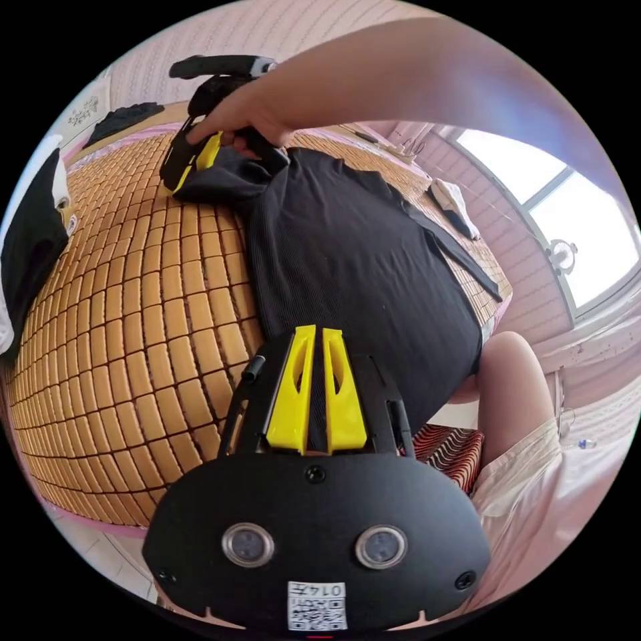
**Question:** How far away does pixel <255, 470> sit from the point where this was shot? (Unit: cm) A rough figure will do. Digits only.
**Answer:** 5

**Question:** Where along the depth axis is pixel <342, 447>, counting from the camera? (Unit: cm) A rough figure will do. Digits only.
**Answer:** 6

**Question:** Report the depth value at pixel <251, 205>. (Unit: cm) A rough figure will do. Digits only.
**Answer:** 23

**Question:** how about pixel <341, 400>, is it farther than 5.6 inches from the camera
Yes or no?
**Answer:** No

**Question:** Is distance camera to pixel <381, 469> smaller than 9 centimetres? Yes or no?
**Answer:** Yes

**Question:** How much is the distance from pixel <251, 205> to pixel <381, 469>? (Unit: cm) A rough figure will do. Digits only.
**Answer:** 31

